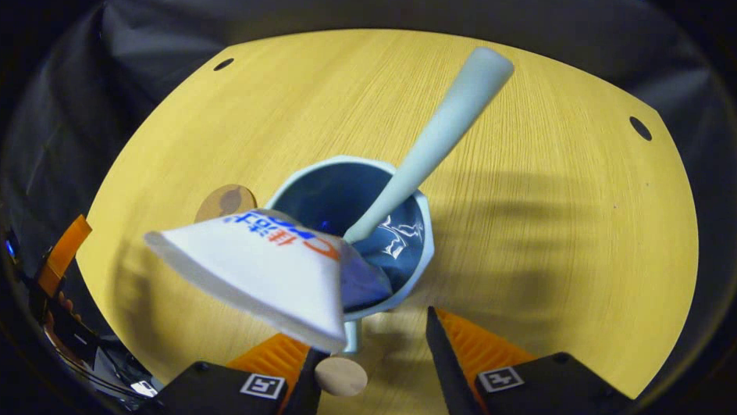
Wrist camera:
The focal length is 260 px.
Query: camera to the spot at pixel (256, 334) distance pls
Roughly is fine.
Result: The depth is 17 cm.
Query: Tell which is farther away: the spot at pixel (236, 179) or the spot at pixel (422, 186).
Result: The more distant is the spot at pixel (236, 179).
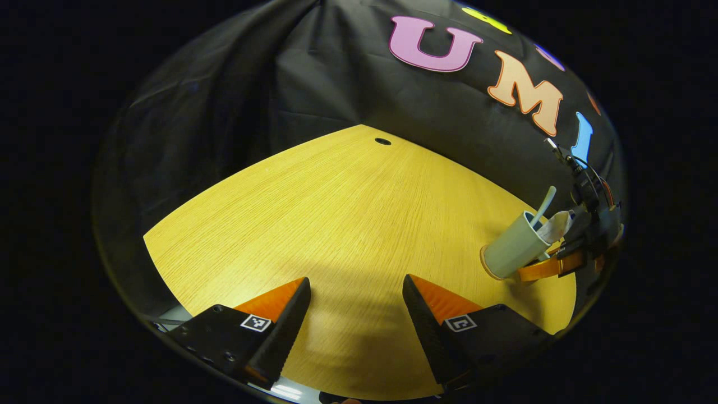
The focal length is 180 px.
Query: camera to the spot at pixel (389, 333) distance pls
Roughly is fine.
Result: The depth is 12 cm.
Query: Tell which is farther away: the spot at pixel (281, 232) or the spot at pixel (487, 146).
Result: The more distant is the spot at pixel (487, 146).
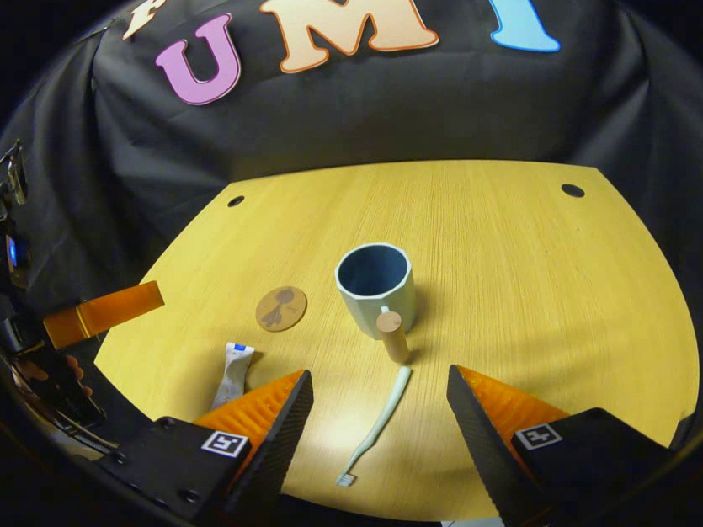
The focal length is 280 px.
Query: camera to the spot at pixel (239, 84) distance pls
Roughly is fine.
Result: The depth is 50 cm.
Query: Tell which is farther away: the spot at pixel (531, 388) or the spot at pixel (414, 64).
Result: The more distant is the spot at pixel (414, 64).
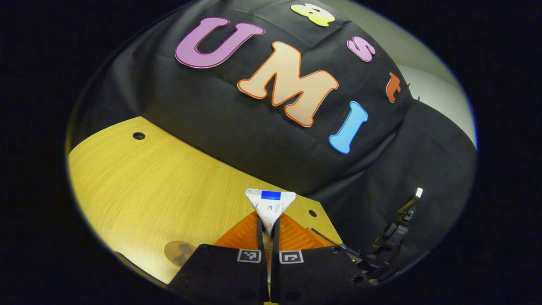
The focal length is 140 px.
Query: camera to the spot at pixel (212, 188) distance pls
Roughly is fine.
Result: The depth is 40 cm.
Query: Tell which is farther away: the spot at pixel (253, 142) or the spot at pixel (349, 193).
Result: The more distant is the spot at pixel (349, 193).
